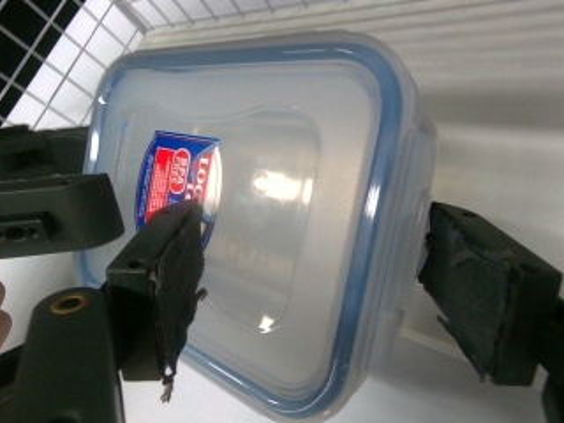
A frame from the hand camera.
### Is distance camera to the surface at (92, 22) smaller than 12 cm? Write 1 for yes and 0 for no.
0

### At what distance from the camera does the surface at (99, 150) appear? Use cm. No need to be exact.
Approximately 14 cm

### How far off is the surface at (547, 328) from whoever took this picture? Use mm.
Approximately 67 mm

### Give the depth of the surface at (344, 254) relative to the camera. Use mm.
Approximately 72 mm

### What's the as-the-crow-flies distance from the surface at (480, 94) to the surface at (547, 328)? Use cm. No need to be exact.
Approximately 11 cm

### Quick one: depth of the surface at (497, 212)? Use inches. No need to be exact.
Approximately 5 in

